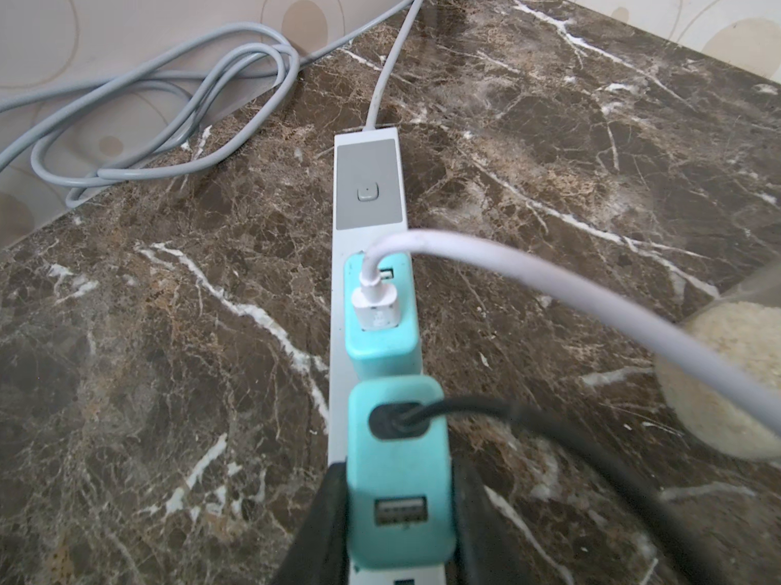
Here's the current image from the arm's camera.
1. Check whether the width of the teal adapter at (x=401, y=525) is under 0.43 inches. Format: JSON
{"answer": false}
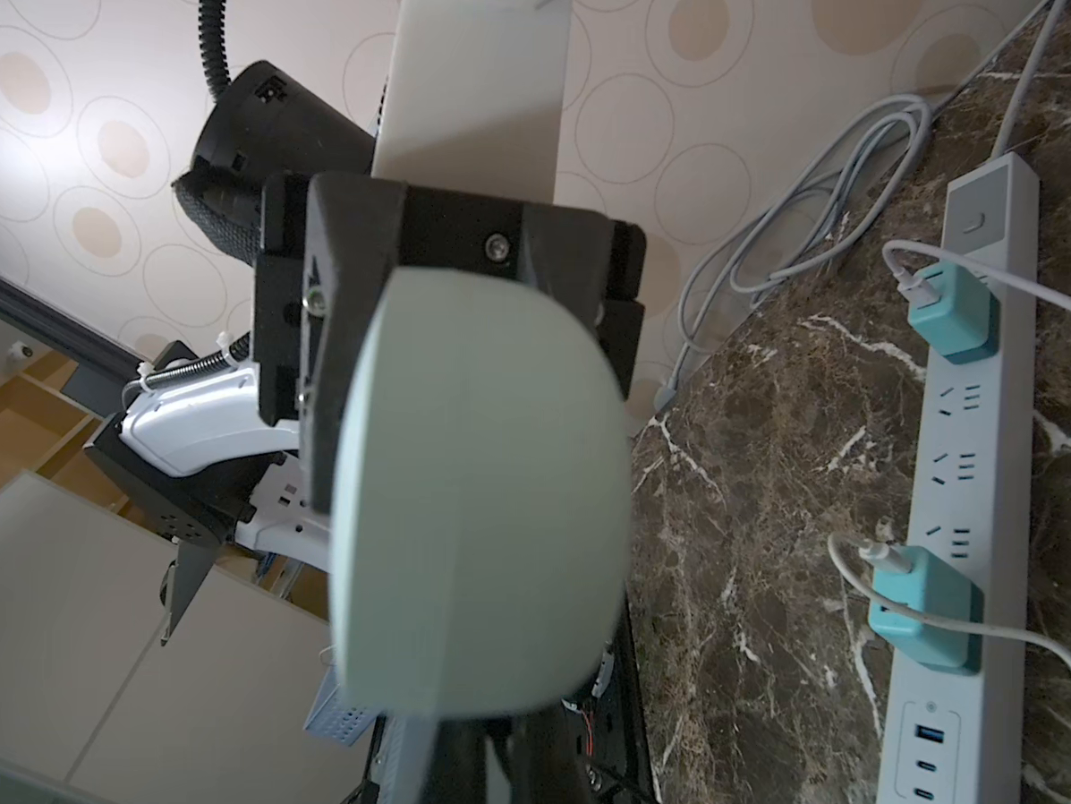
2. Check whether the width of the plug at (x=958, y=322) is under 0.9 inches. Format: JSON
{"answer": false}
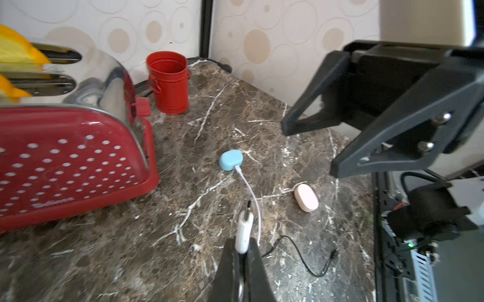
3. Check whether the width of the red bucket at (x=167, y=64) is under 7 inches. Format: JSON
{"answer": true}
